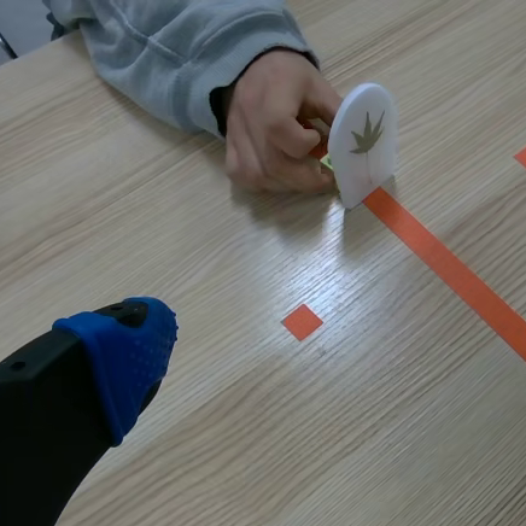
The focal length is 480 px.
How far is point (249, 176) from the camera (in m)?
0.338
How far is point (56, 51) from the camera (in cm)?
44.9
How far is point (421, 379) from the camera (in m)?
0.291
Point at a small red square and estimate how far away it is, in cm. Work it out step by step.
Position in the image: (302, 322)
Opposite edges: (290, 332), (313, 312)
Apparent size = √((313 − 290)² + (332 − 312)²) = 30 px
True size ≈ 2.0 cm
Distance = focal length × true size ÷ apparent size = 480 × 2.0 ÷ 30 = 32.0 cm
